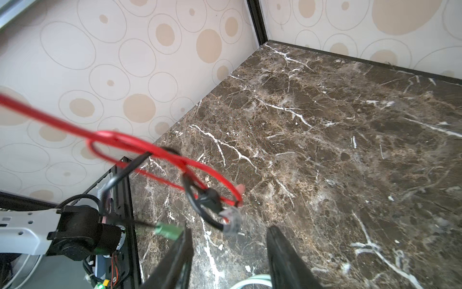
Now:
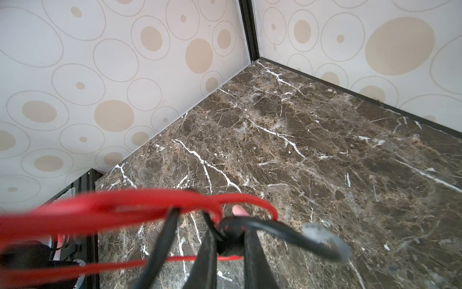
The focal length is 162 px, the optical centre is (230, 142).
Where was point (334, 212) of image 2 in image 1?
[339, 172]
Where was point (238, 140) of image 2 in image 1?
[247, 119]
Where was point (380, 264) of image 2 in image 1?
[383, 213]
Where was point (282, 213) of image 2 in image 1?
[289, 177]
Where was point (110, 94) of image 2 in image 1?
[134, 88]
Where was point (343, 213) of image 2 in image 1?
[348, 171]
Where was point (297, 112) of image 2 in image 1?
[304, 86]
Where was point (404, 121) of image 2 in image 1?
[417, 80]
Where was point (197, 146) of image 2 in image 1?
[211, 128]
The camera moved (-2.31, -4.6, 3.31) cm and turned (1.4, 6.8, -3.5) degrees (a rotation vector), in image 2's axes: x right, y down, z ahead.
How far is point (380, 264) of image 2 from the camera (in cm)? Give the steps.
Same point in image 1: (383, 213)
Lens distortion: small, but non-square pixels can throw off triangulation
Estimated depth ≈ 23.4 cm
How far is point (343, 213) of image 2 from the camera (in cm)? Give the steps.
Same point in image 1: (348, 171)
Lens distortion: small, but non-square pixels can throw off triangulation
Estimated depth ≈ 28.1 cm
